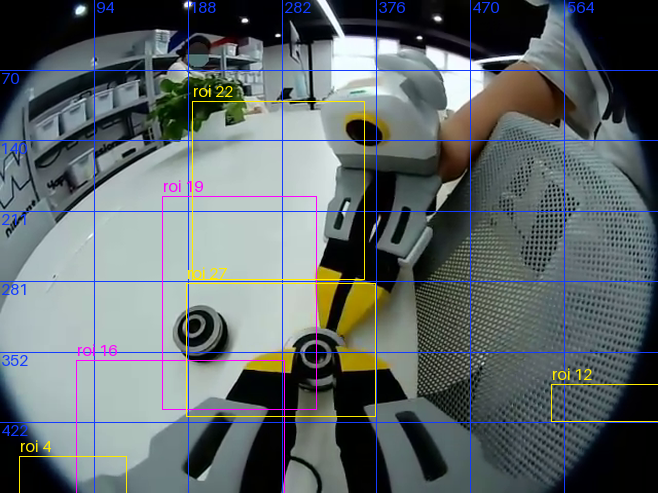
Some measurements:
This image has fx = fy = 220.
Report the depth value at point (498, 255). 13.4cm.
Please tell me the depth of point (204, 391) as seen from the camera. 11.0cm.
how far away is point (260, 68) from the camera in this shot 300.9cm.
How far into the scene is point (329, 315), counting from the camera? 14.4cm.
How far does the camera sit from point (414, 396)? 11.3cm.
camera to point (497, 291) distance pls 12.5cm.
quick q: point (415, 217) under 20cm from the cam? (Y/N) Y.
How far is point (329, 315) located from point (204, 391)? 10.7cm.
